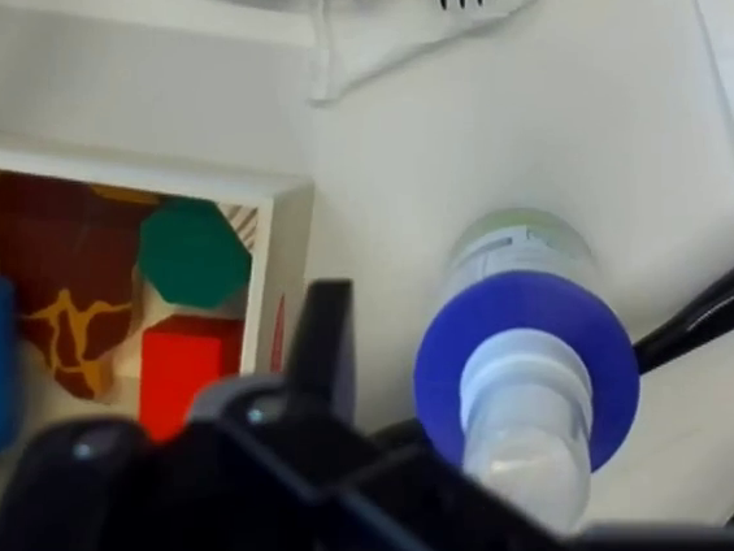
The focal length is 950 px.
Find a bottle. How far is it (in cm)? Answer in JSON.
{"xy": [529, 382], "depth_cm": 18.4}
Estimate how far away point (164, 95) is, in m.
0.356
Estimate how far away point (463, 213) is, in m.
0.352
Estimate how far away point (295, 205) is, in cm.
33.1
